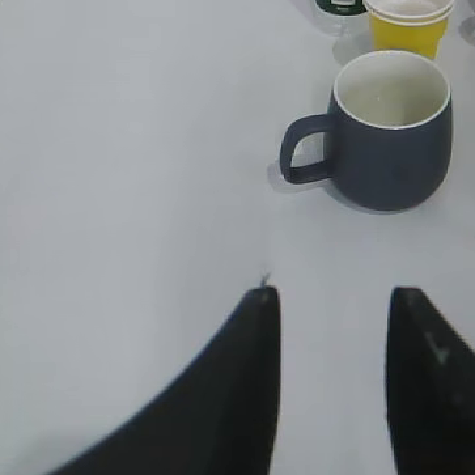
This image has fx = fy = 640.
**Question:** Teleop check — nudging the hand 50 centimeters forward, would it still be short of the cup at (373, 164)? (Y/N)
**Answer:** N.

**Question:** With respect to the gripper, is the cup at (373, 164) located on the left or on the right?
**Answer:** Looks like right.

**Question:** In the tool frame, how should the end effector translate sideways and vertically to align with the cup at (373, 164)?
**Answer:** Move 3.2 centimeters to the right and 7.3 centimeters down.

